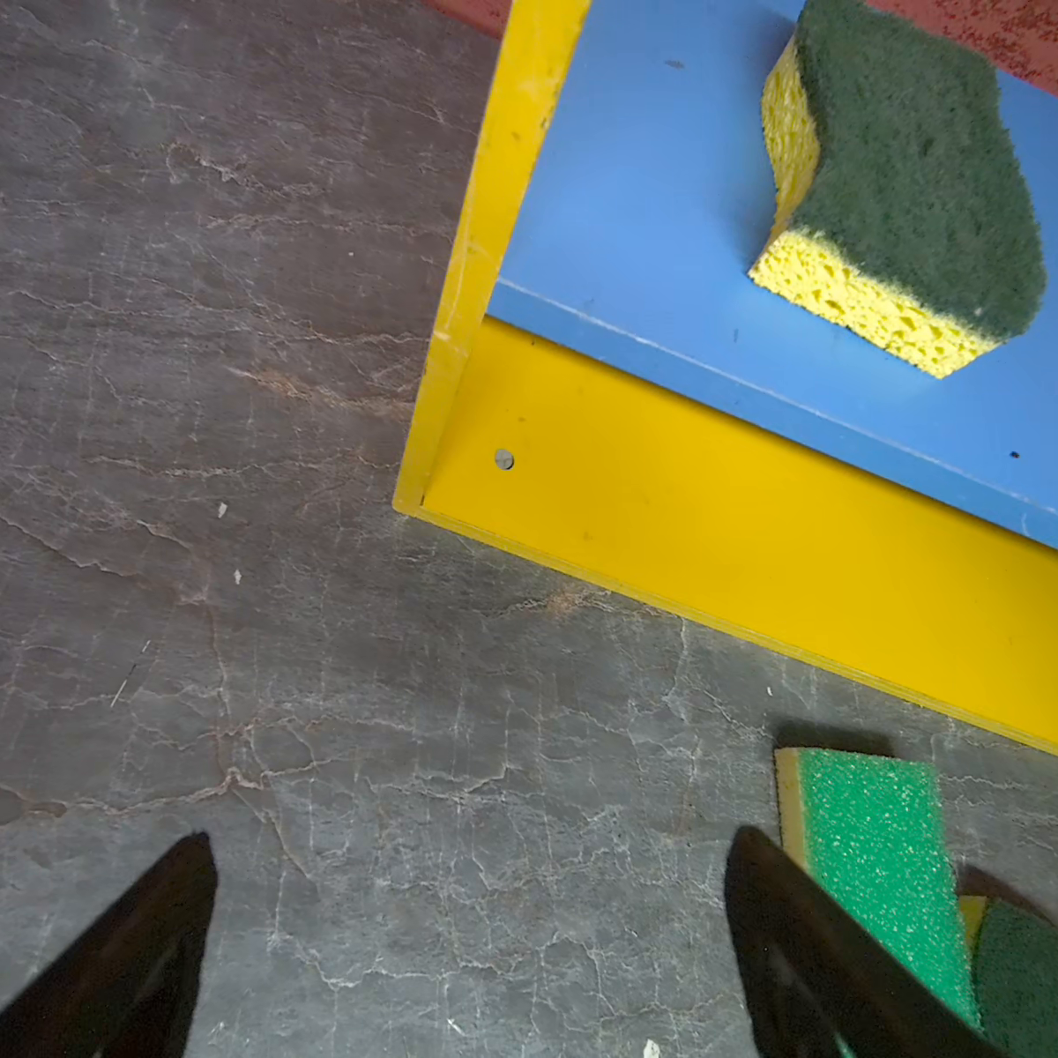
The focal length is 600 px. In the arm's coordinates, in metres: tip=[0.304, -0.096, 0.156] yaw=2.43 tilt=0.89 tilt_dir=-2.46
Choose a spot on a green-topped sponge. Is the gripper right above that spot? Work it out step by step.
Green-topped sponge: at (875, 860)
Spot straight below the gripper: (377, 829)
Gap right in the picture ≈ 0.203 m
Gap up in the picture ≈ -0.014 m
Picture right, in the arm's axes = (cos(yaw), sin(yaw)) = (cos(2.43), sin(2.43)) = (-0.757, 0.653)
Picture up, in the arm's axes = (-sin(yaw), cos(yaw)) = (-0.653, -0.757)
Move = gap right × picture right + gap up × picture up = 0.203 × (-0.757, 0.653) + (-0.014) × (-0.653, -0.757) = (-0.145, 0.143) m
New position = tip + move = (0.304, -0.096) + (-0.145, 0.143) = (0.159, 0.047) m
Length of the move = √((-0.145)² + 0.143²) = 0.204 m
Lined up (within 0.02 m)? 0.204 ≥ 0.02, so no
